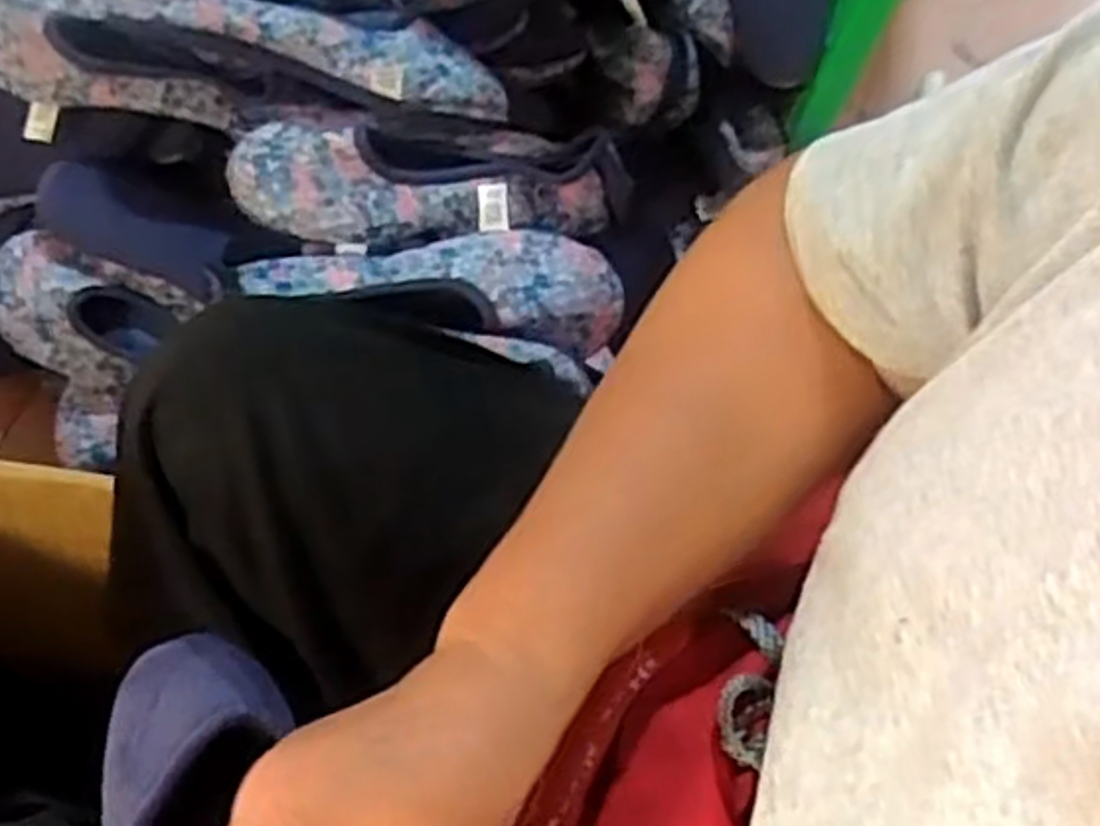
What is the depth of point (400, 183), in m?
0.76
